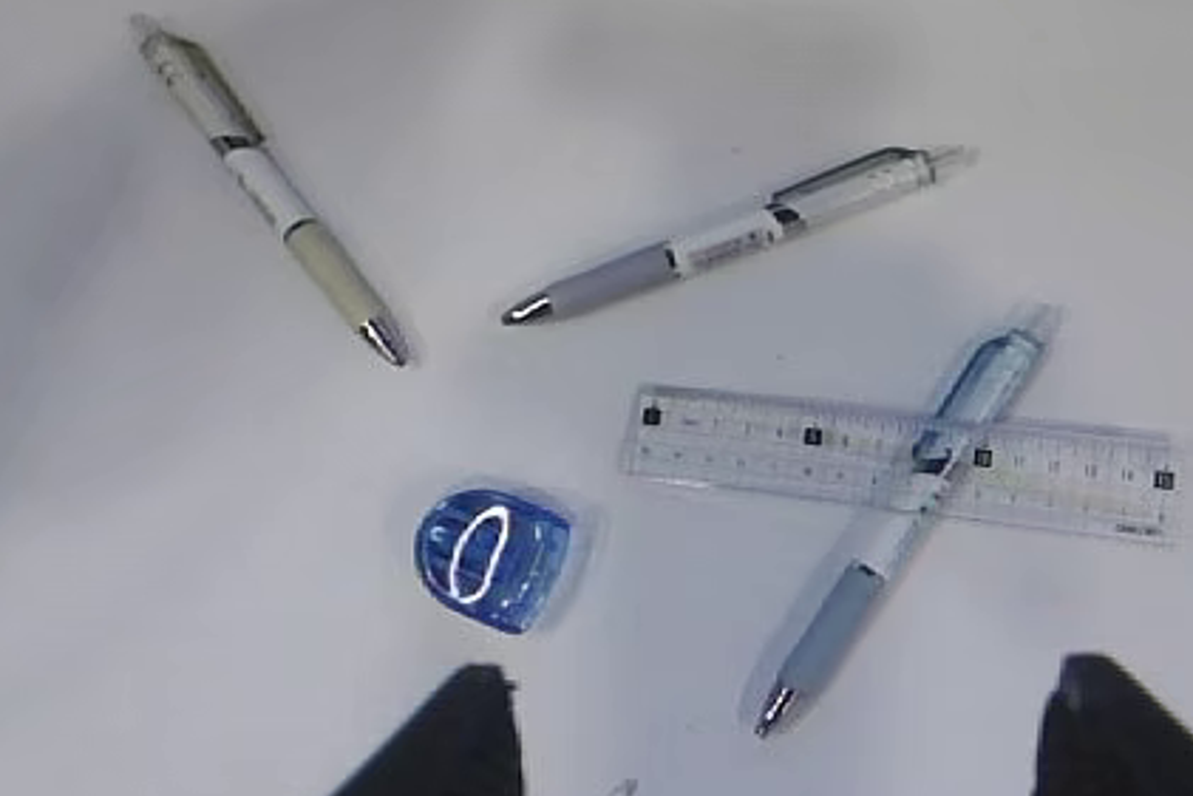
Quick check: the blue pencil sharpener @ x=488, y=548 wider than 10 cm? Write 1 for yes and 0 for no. 0
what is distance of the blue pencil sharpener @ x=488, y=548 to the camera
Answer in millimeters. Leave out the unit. 391
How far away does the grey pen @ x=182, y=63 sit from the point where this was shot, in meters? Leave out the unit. 0.443
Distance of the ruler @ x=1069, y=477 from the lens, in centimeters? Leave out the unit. 39.7
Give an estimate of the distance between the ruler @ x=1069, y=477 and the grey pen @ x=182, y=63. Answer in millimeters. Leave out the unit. 304
